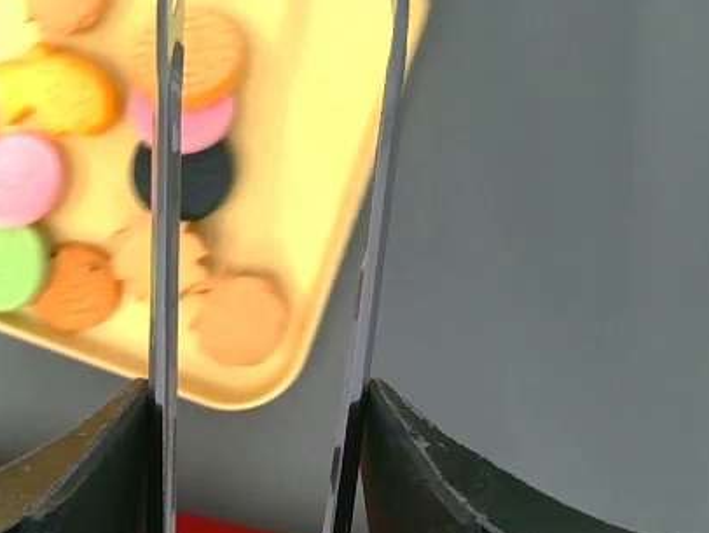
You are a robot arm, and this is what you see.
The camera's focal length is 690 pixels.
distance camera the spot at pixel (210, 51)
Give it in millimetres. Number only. 290
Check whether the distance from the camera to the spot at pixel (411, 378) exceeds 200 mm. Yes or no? yes
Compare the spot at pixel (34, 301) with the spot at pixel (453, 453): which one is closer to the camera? spot at pixel (453, 453)
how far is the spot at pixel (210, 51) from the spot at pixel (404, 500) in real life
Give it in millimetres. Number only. 239
